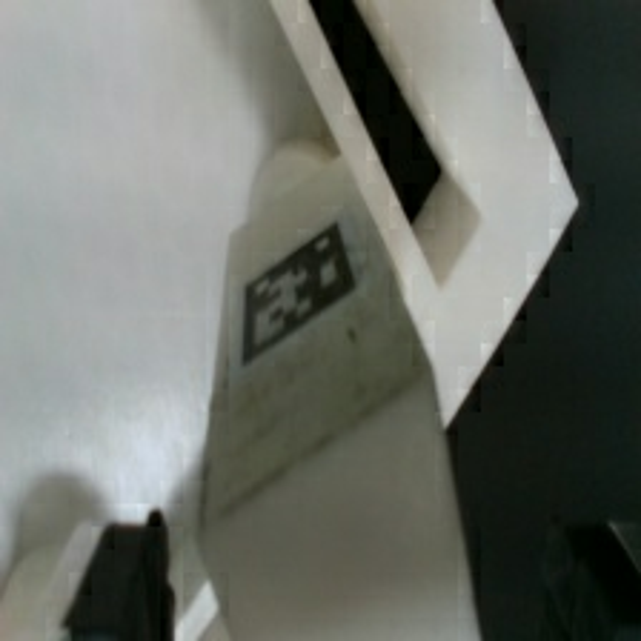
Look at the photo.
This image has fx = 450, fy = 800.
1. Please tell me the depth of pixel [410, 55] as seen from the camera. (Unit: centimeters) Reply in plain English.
10.4 centimetres from the camera.
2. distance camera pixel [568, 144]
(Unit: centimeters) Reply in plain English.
Its depth is about 14.5 centimetres.
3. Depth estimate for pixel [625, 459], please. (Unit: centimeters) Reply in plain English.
That's 17.8 centimetres.
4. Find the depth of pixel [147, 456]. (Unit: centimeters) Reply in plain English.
Roughly 14.7 centimetres from the viewpoint.
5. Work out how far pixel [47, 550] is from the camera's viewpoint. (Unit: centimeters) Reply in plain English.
Depth: 14.9 centimetres.
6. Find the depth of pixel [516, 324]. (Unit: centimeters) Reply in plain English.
Maybe 15.8 centimetres.
